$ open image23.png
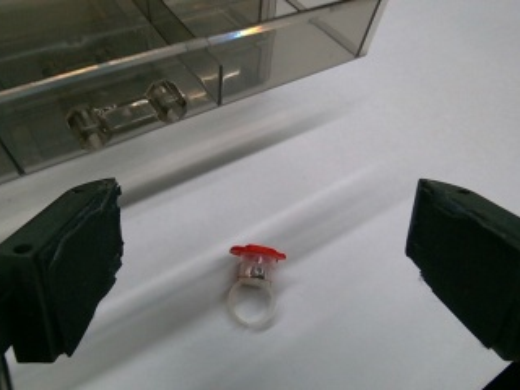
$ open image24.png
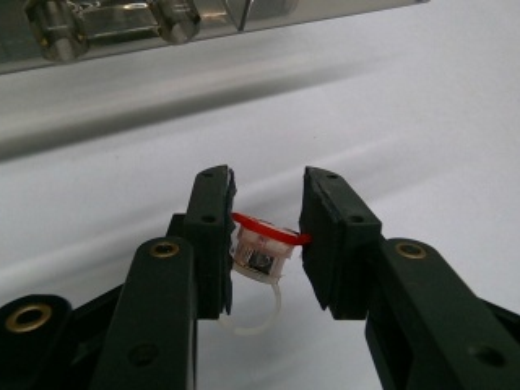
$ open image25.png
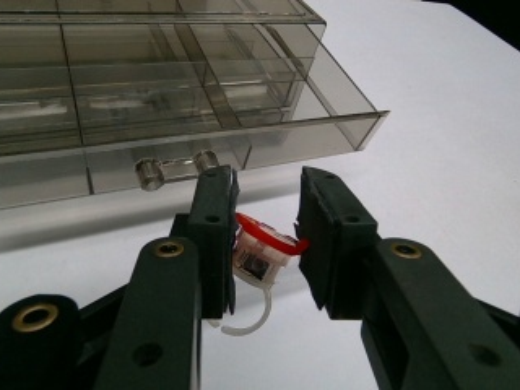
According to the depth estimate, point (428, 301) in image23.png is 164 millimetres from the camera.
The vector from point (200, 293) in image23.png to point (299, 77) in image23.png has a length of 104 millimetres.
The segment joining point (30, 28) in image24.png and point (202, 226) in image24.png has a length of 56 millimetres.
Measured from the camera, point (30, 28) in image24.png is 72 millimetres away.
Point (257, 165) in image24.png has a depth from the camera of 161 millimetres.
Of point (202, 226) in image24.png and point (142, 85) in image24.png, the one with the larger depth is point (142, 85) in image24.png.
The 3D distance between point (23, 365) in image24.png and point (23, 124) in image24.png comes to 127 millimetres.
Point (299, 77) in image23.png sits 151 millimetres from the camera.
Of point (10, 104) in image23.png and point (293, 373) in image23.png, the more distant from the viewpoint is point (293, 373) in image23.png.
